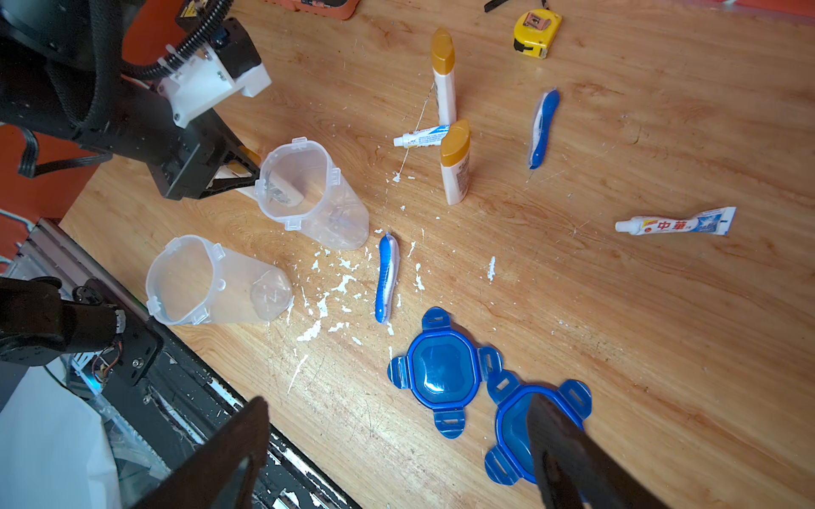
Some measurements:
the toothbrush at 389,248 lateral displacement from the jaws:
left: 1.6 centimeters
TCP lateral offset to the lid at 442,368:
right: 4.8 centimeters
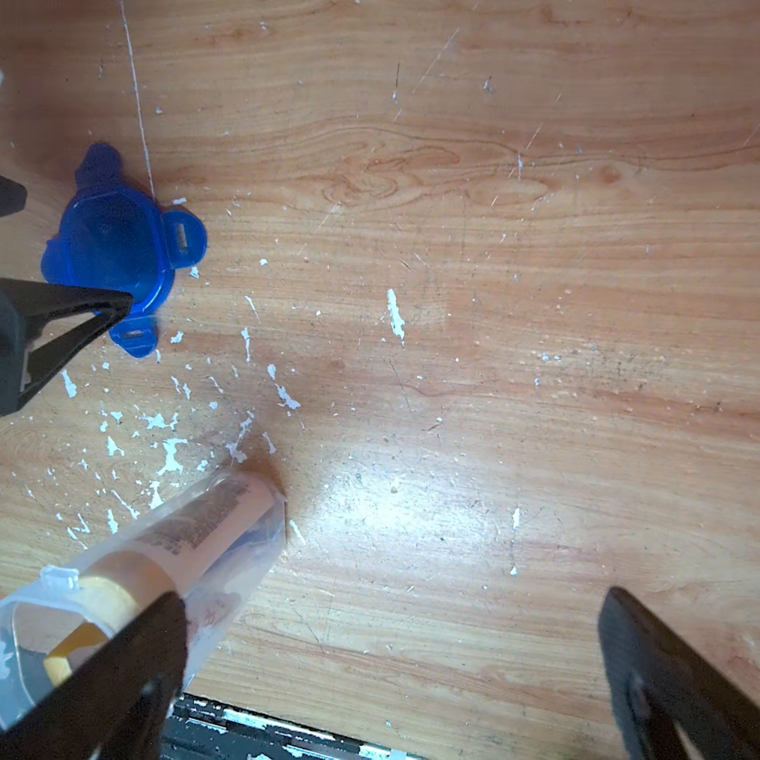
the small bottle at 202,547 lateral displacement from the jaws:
left: 10.1 centimeters
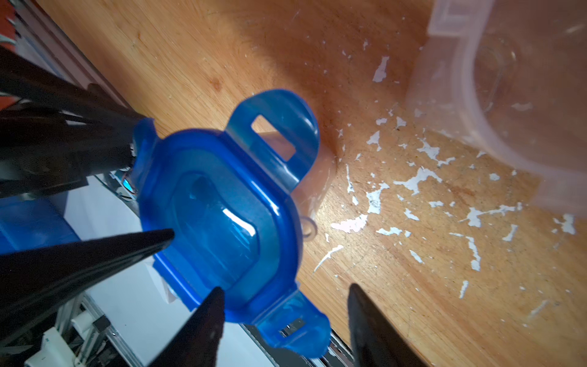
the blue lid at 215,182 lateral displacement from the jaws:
left: 2.9 centimeters
